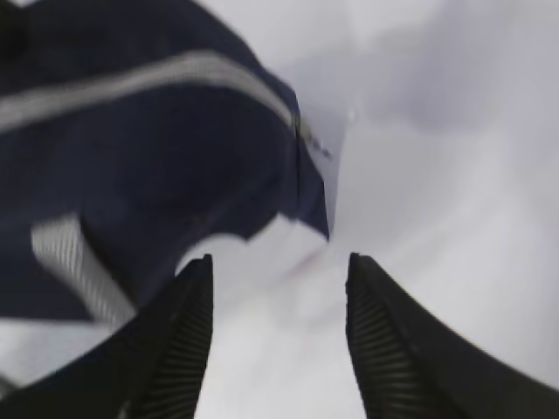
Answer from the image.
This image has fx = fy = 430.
Q1. Who is nearer to the camera, the point at (325, 59) or the point at (319, 264)?
A1. The point at (319, 264)

Q2. Give me the depth of the point at (345, 222).
A2. Approximately 13.1 inches

Q3. How far is the point at (422, 127) located from the point at (498, 113)?
A3. Approximately 2.2 inches

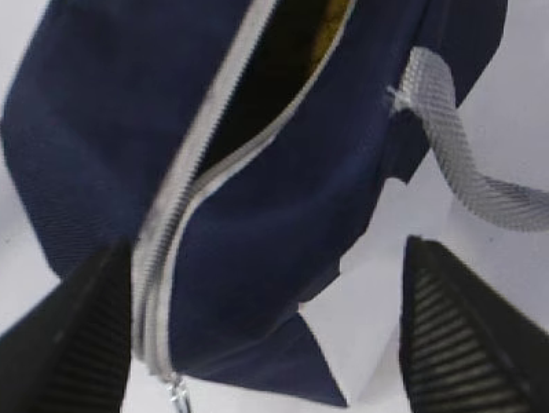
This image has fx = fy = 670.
Q4. Who is nearer to the camera, the grey strap handle at (531, 208) or the point at (350, 236)?
A4. The point at (350, 236)

Q5. Give me the depth of the point at (112, 179).
A5. Approximately 7.7 inches

Q6. How far is the bag at (238, 58) located from the grey strap handle at (531, 208)?
A6. Approximately 4.4 inches

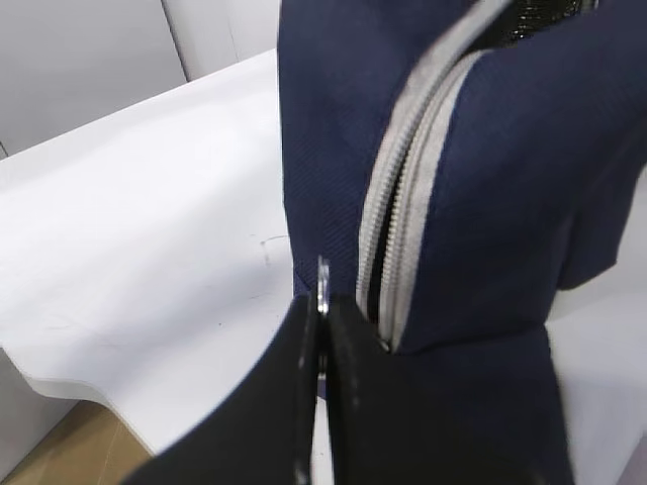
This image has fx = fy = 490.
Q7. Who is nearer to the camera, the point at (529, 300) or the point at (131, 338)?
A7. The point at (529, 300)

Q8. Give me the depth of the point at (19, 227).
A8. Approximately 18.1 inches

Q9. How far is the point at (538, 189) located from the zipper at (403, 203)?
A9. Approximately 1.2 inches

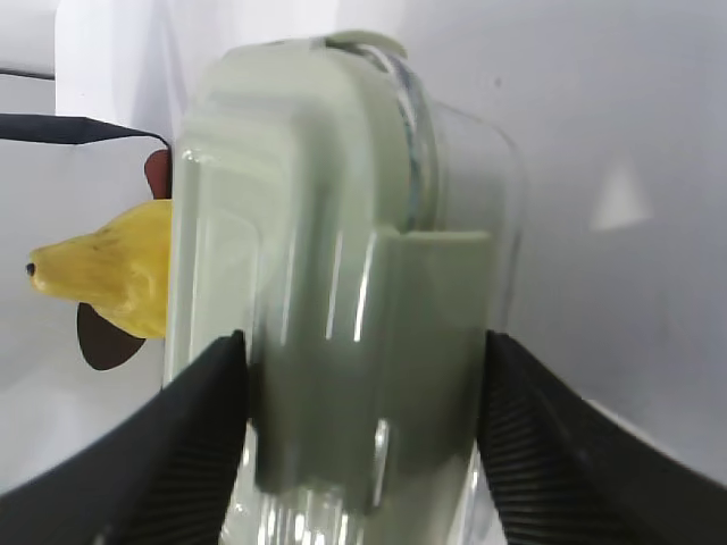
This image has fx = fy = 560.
Q10. Who is nearer to the camera, the point at (293, 38) or the point at (695, 403)?
A10. The point at (695, 403)

Q11. Give me the depth of the box at (342, 285).
A11. Approximately 3.8 inches

Q12. How far is the box at (342, 285) located from the point at (492, 377)?
A12. Approximately 1.4 inches

